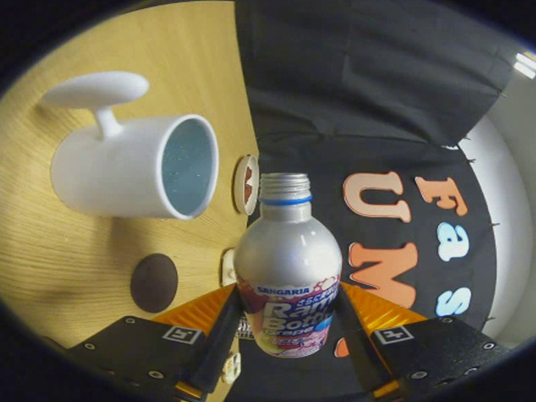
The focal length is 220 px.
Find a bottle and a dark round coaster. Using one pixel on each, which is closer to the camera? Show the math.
Bottle: at (288, 252), depth: about 10.5 cm
Dark round coaster: at (154, 276), depth: about 21.7 cm
Compare the depths: 10.5 < 21.7
Answer: bottle
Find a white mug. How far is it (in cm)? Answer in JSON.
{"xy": [132, 170], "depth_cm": 6.4}
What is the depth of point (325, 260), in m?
0.109
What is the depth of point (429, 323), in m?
0.072
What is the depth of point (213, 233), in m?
0.424
